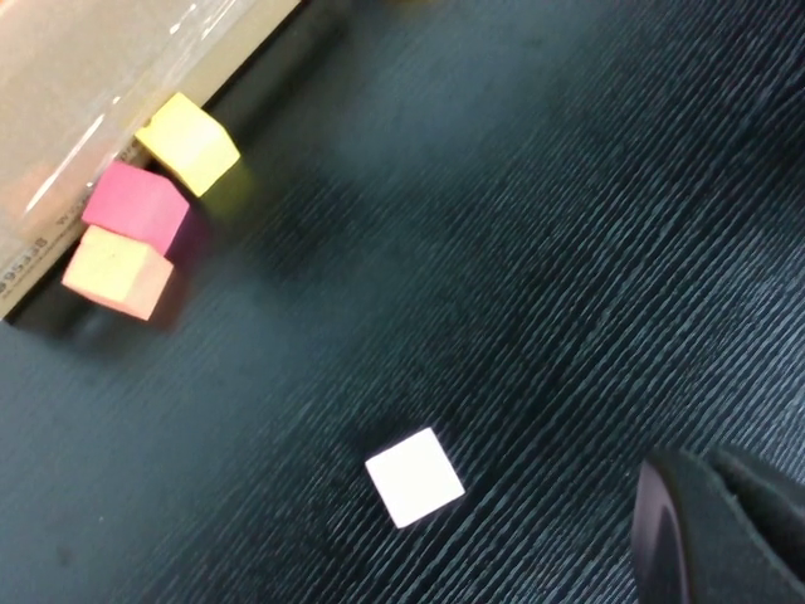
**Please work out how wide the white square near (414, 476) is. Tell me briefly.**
I'd put it at 39 millimetres.

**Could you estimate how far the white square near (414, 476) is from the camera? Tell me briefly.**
It's roughly 384 millimetres from the lens.

